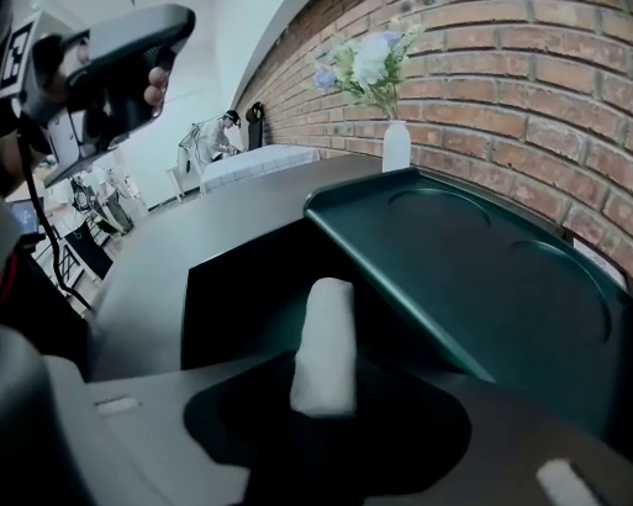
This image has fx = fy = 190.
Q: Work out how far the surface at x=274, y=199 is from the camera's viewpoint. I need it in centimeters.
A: around 38.1 centimeters
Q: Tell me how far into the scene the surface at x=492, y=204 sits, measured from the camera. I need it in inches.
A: around 4.5 inches
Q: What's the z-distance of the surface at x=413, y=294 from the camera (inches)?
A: around 2.9 inches
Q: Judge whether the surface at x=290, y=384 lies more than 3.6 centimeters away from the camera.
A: yes
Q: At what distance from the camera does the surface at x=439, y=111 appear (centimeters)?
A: around 31.9 centimeters
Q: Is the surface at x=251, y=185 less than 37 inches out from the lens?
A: yes
